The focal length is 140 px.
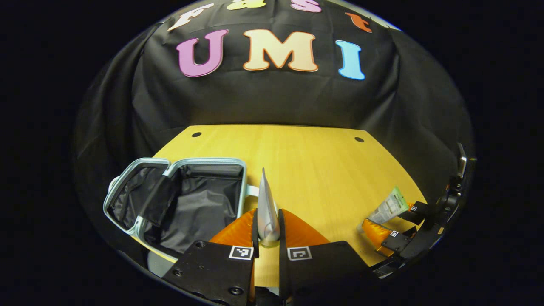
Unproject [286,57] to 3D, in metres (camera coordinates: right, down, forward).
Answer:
(0.065, -0.492, 0.447)

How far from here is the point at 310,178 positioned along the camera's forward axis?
1.254 ft

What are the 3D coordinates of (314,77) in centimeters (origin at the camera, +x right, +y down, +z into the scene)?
(19.8, -41.4, 50.8)

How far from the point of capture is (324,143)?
1.804ft

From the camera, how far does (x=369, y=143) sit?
561mm

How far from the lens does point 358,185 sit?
344mm

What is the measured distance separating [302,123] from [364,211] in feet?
1.841

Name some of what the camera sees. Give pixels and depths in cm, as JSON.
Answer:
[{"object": "silvery tube", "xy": [267, 208], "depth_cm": 10.4}]

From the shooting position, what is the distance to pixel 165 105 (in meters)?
0.591

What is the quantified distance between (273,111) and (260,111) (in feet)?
0.218

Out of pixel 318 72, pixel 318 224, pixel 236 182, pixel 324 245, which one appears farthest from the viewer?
pixel 318 72

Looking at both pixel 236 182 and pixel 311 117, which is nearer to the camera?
pixel 236 182

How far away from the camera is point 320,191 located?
34.0cm

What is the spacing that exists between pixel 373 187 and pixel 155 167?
72.0 cm

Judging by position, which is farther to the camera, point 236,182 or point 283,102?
point 283,102

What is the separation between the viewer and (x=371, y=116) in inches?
23.45

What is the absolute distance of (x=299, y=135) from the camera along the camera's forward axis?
1.993ft

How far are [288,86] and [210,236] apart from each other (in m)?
0.683
